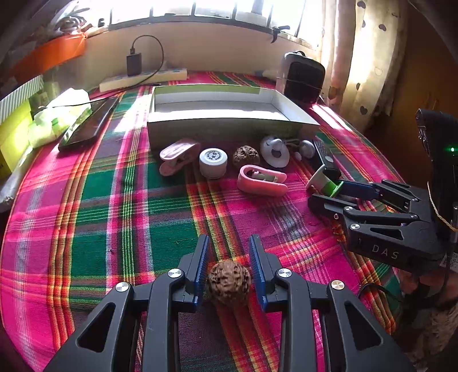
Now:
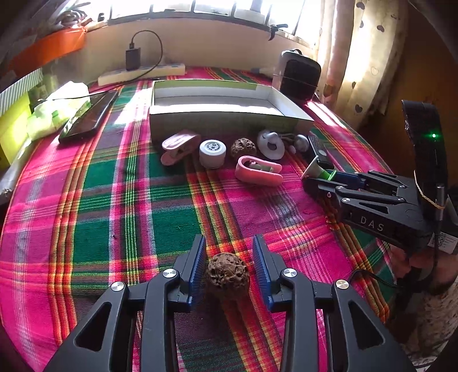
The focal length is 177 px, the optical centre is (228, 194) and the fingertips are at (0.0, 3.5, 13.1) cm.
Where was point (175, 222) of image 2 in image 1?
[173, 237]
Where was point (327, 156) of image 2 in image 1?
[333, 162]
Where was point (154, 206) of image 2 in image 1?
[151, 220]
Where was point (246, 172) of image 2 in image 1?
[249, 183]
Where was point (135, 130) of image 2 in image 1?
[134, 139]
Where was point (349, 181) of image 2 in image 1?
[357, 192]
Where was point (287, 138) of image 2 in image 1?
[292, 144]
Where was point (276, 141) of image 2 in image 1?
[280, 148]
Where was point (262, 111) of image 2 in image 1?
[265, 116]
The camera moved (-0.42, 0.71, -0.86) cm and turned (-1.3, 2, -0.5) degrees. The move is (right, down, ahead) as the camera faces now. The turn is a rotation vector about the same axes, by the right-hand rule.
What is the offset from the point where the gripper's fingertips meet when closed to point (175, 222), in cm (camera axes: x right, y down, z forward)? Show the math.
Match in image 1: (173, 237)
Lens distortion: small
With the camera's turn undone = (173, 237) rotated by (1.3, -2, 0.5) degrees = (166, 233)
Disparity in y = 233 − 222 = 11 px
Pixels from centre = 233 − 194 = 39 px
Depth = (focal length × move down − pixels from centre × move ahead) ÷ disparity = (177 × 0.71 − 39 × (-0.86)) ÷ 11 = (125.67 − (-33.54)) ÷ 11 = 159.21 ÷ 11 = 14.5 cm
Right of the camera ≈ -4.6 cm
Down from the camera ≈ 2.4 cm
From the fingertips = (right, down, depth) − fingertips = (-4.6, 2.4, 14.5) − (0.0, 3.5, 13.1) = (-4.6, -1.1, 1.4) cm
Between the fingers? no
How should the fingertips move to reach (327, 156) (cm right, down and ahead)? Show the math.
Match in image 1: (333, 162)
Lens distortion: too large to triangulate
Depth by eye ≈ 20.6 cm
Right of the camera ≈ 13.1 cm
Down from the camera ≈ -5.1 cm
From the fingertips = (right, down, depth) − fingertips = (13.1, -5.1, 20.6) − (0.0, 3.5, 13.1) = (13.1, -8.6, 7.5) cm
Between the fingers? no
